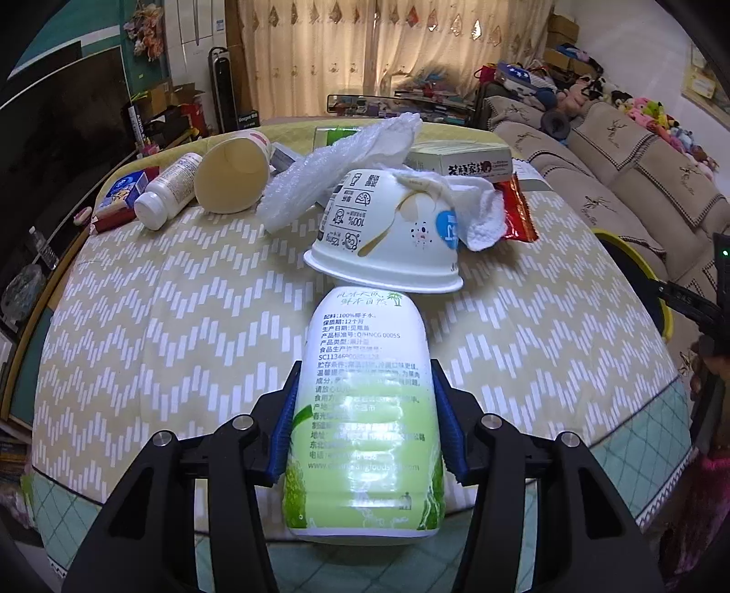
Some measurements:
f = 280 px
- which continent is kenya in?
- africa
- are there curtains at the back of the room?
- yes, there are light-coloured patterned curtains at the back.
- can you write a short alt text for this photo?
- a black gripper holds a white and green bottle over a cluttered table in a living room.
- camera distance: the red wrapper at pixel (x=518, y=215) less than the upturned white cup at pixel (x=388, y=237)? Return JSON.
- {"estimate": false}
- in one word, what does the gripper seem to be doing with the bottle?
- grasping
